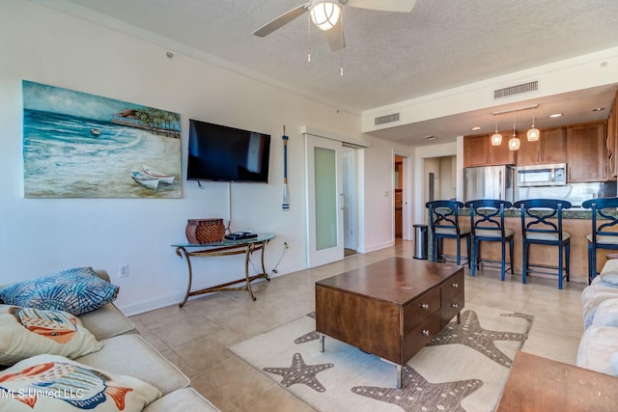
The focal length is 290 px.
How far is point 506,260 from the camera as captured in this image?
4055mm

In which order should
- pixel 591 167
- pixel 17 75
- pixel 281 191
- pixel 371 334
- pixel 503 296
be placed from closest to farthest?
pixel 371 334, pixel 17 75, pixel 503 296, pixel 281 191, pixel 591 167

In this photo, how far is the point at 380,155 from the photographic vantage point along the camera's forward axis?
239 inches

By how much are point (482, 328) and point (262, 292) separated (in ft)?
7.30

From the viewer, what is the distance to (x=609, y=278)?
1870 mm

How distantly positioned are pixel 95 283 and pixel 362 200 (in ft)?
15.3

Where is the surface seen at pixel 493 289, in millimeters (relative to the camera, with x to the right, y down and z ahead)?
(2122, 964, 3336)

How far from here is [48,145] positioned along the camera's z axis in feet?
7.64

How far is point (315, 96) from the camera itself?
180 inches

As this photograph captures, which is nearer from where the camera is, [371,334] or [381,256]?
[371,334]

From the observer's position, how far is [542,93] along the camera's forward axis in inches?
145

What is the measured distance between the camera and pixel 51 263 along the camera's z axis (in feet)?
7.79

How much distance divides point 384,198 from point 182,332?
477 cm

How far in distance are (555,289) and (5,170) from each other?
5346mm

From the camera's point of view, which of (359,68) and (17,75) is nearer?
(17,75)

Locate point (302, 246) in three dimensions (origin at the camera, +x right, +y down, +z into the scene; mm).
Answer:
(-96, 620, 4441)

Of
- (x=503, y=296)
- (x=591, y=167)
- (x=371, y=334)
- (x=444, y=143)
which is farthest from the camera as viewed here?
(x=444, y=143)

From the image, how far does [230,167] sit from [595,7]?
373 cm

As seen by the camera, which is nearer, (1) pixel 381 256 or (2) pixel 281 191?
(2) pixel 281 191

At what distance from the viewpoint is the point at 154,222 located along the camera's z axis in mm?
2922

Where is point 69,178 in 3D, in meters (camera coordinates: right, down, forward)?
(-2.00, -0.23, 2.42)

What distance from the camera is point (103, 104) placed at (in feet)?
8.48

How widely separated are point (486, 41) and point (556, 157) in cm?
348
